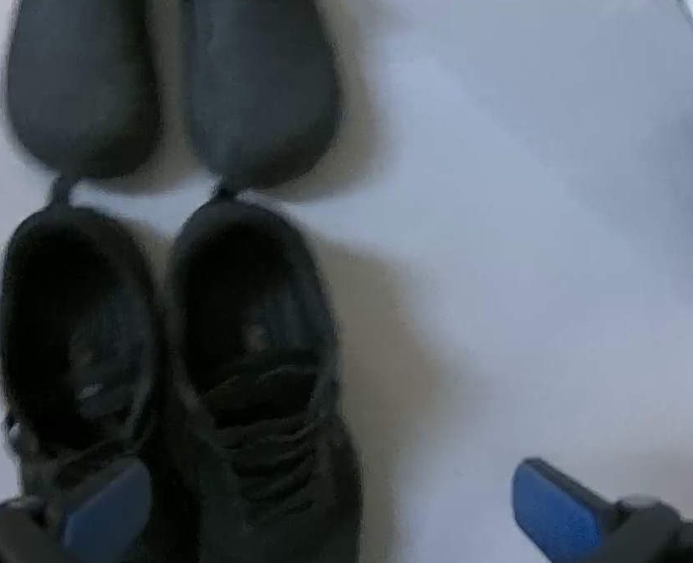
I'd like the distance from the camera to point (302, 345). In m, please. 0.362 meters
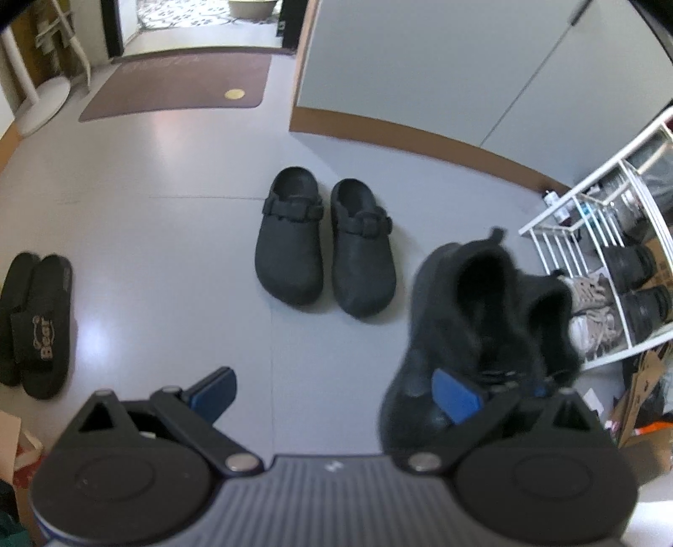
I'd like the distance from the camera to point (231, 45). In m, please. 0.782 meters
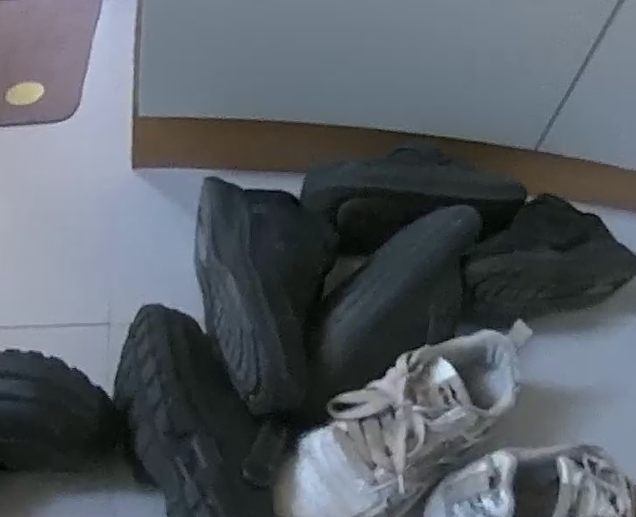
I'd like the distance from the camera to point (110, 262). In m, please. 0.667 meters
